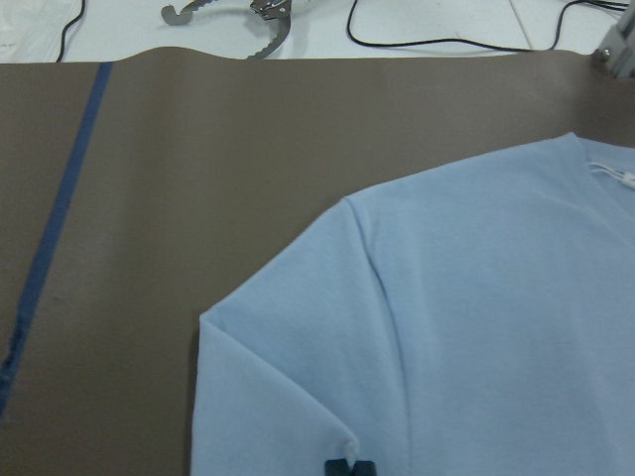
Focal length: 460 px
camera range to pixel (x=496, y=293) - 24.9 centimeters
pixel (x=286, y=291) depth estimate - 24.5 centimeters
further back: pixel (x=518, y=50) or pixel (x=571, y=201) - Pixel (x=518, y=50)
estimated depth of pixel (x=1, y=366) - 22.1 centimeters
pixel (x=79, y=117) distance from lens - 30.9 centimeters
real distance pixel (x=1, y=366) to pixel (x=496, y=293) - 25.2 centimeters
pixel (x=400, y=119) camera depth - 31.6 centimeters
pixel (x=518, y=50) distance from pixel (x=571, y=201) - 32.8 centimeters
